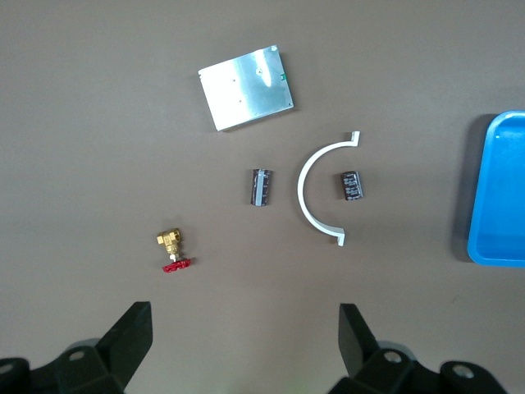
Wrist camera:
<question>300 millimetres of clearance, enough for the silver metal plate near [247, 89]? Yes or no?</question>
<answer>Yes.</answer>
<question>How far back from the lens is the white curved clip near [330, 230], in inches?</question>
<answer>I'd say 22.1 inches.</answer>
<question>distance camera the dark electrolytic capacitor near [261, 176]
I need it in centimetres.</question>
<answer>54.2 centimetres, roughly.</answer>
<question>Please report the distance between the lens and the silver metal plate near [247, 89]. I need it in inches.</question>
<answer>Estimated at 19.9 inches.</answer>
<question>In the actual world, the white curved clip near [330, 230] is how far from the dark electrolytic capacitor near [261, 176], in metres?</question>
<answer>Straight line: 0.155 metres.</answer>
